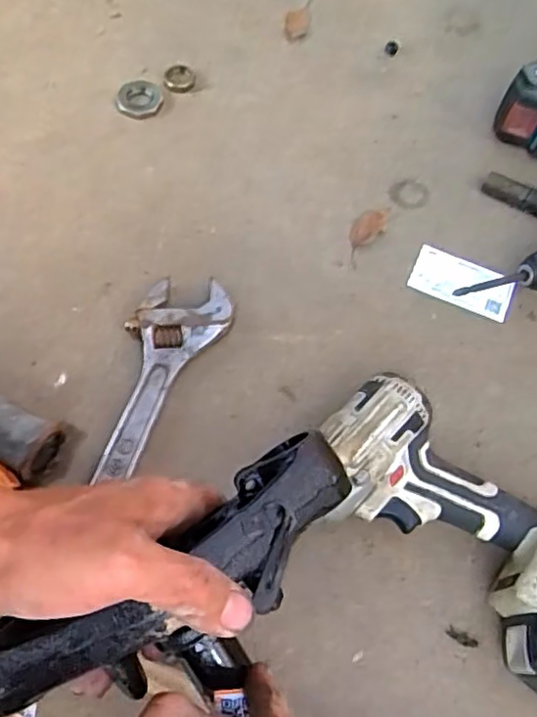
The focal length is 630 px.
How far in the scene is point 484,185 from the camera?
622mm

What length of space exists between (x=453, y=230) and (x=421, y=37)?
25.1cm

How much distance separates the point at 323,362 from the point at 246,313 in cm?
7.9

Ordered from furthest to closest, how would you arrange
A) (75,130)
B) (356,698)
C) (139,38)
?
(139,38) > (75,130) > (356,698)

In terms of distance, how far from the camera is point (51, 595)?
9.38 inches

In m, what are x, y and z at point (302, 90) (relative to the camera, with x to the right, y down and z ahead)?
(0.036, -0.282, 0.677)

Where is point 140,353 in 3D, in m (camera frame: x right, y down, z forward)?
(-0.107, -0.004, 0.521)

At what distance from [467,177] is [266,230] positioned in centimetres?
20.8

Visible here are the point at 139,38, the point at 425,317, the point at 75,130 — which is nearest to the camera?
the point at 425,317

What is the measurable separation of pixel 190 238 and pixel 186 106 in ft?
0.561

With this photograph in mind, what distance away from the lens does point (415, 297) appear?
56.9 centimetres

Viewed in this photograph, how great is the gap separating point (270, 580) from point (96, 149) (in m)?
0.496

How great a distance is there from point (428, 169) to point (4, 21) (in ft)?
1.644

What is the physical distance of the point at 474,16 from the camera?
0.713 m

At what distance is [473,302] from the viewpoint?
0.566m

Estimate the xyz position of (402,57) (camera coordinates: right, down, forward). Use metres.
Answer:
(0.143, -0.323, 0.694)

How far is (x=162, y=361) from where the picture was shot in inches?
20.17

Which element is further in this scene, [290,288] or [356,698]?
[290,288]

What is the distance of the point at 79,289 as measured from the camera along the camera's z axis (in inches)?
21.77

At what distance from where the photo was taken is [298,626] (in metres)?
0.438

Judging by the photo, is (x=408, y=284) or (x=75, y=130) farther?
(x=75, y=130)

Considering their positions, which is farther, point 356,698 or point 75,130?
point 75,130

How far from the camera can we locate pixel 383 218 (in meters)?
0.596
